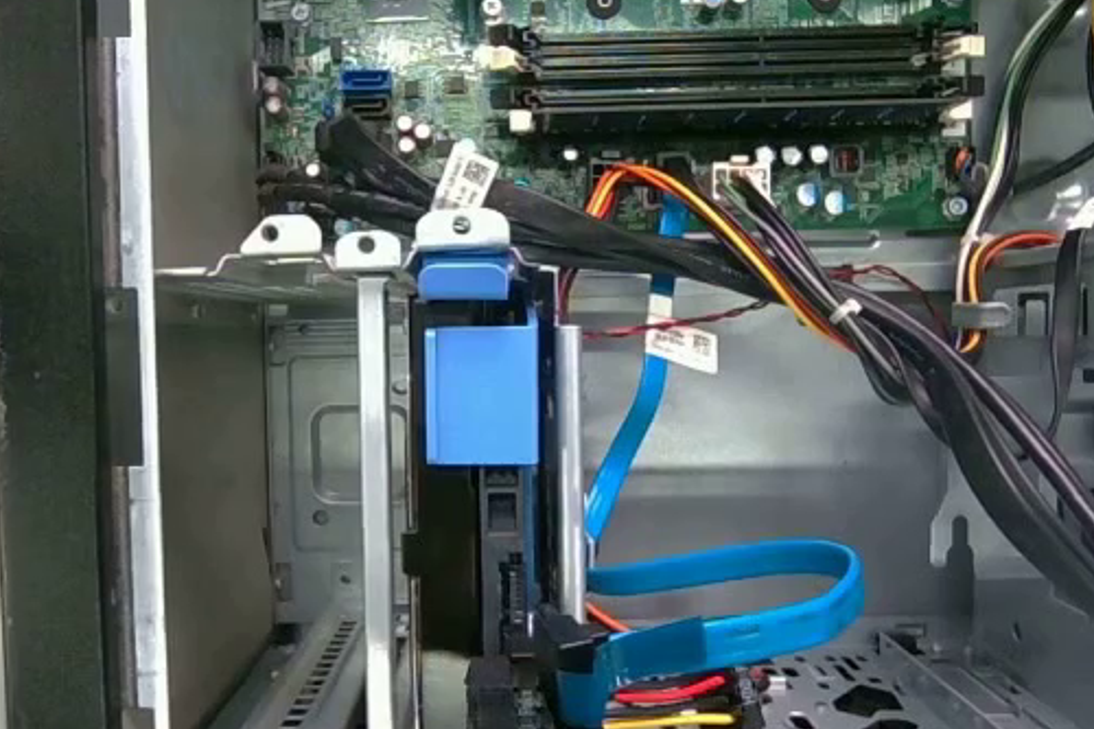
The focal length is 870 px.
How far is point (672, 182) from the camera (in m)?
0.259
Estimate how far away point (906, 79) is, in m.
0.286
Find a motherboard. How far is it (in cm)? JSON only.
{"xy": [574, 1], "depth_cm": 30.0}
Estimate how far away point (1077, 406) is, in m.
0.302
